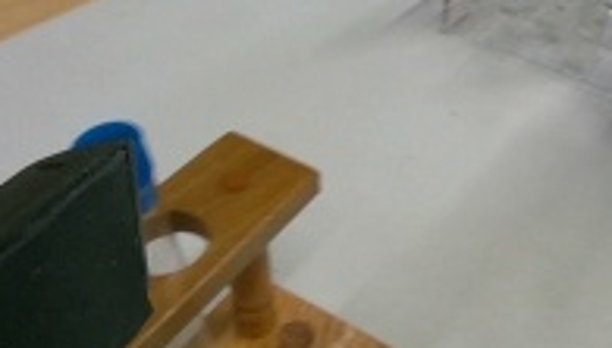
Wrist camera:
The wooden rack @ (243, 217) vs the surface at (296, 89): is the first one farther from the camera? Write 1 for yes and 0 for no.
0
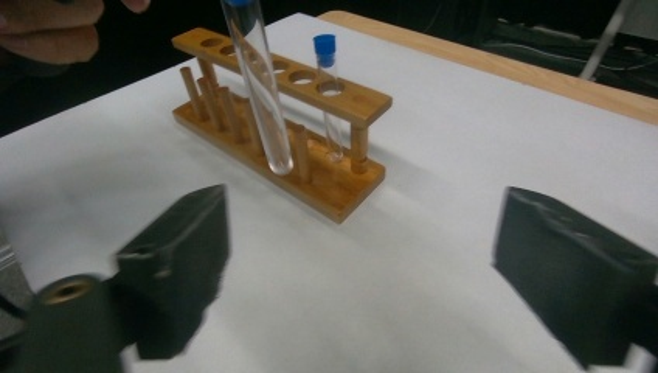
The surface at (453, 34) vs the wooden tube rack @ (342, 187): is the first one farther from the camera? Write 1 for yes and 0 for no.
1
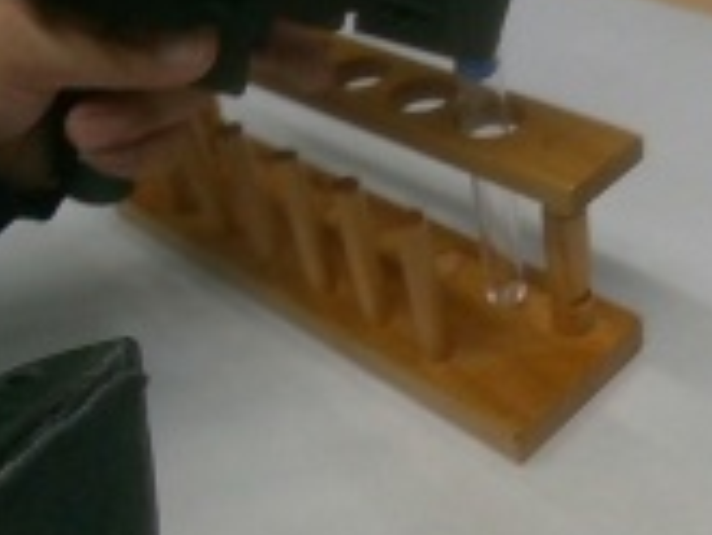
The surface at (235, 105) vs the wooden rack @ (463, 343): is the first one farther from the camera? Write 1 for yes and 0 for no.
1
